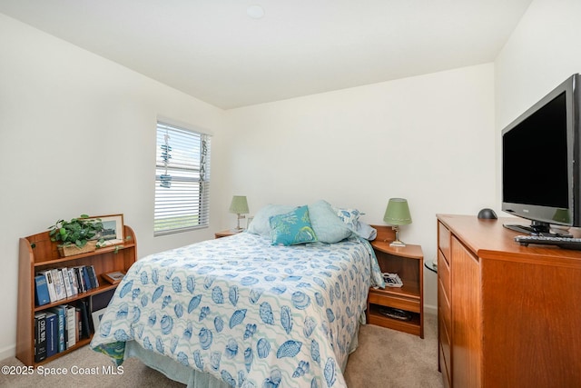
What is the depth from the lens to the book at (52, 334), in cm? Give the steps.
Edges: (51, 312), (52, 355)
True size parallel to the image plane ≈ 31.6 cm
Apparent size = sqrt((52 - 51)^2 + (355 - 312)^2) = 43 px
Focal length ≈ 240 px
Distance = focal length * true size / apparent size = 240 * 31.6 / 43 = 176.4 cm
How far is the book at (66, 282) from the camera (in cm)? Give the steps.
Edges: (62, 268), (69, 297)
True size parallel to the image plane ≈ 23.7 cm
Apparent size = sqrt((69 - 62)^2 + (297 - 268)^2) = 30 px
Distance = focal length * true size / apparent size = 240 * 23.7 / 30 = 189.6 cm
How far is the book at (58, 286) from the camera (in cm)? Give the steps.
Edges: (55, 268), (62, 299)
True size parallel to the image plane ≈ 23.9 cm
Apparent size = sqrt((62 - 55)^2 + (299 - 268)^2) = 32 px
Distance = focal length * true size / apparent size = 240 * 23.9 / 32 = 179.2 cm
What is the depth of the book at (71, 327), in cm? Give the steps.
Edges: (71, 306), (71, 346)
True size parallel to the image plane ≈ 31.2 cm
Apparent size = 346 - 306 = 40 px
Distance = focal length * true size / apparent size = 240 * 31.2 / 40 = 187.2 cm
